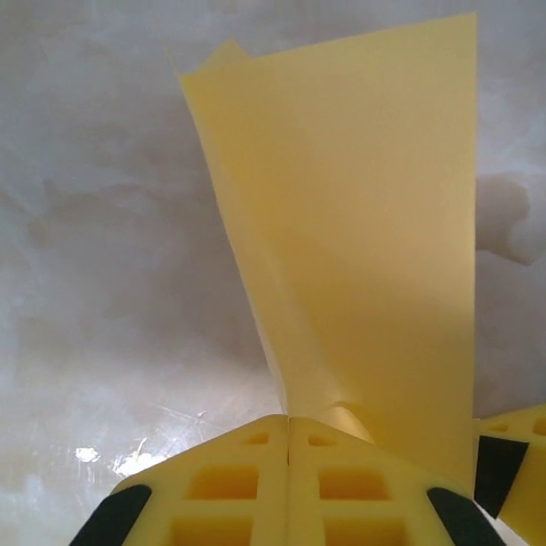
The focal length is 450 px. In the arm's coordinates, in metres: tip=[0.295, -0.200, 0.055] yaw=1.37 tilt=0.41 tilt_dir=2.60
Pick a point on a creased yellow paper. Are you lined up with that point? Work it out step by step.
Creased yellow paper: at (340, 142)
Where the gripper would land: (268, 379)
Offset right in the picture: about 0.019 m
Offset up in the picture: about 0.070 m
Picture right, in the arm's axes = (cos(yaw), sin(yaw)) = (cos(1.37), sin(1.37)) = (0.199, 0.980)
Picture up, in the arm's axes = (-sin(yaw), cos(yaw)) = (-0.980, 0.199)
Move = offset right * picture right + offset up * picture up = 0.019 * (0.199, 0.980) + 0.070 * (-0.980, 0.199) = (-0.065, 0.033) m
New position = tip + move = (0.295, -0.200) + (-0.065, 0.033) = (0.230, -0.167) m
Length of the move = sqrt((-0.065)^2 + 0.033^2) = 0.073 m
Lined up (within 0.02 m)? 0.073 >= 0.02, so no
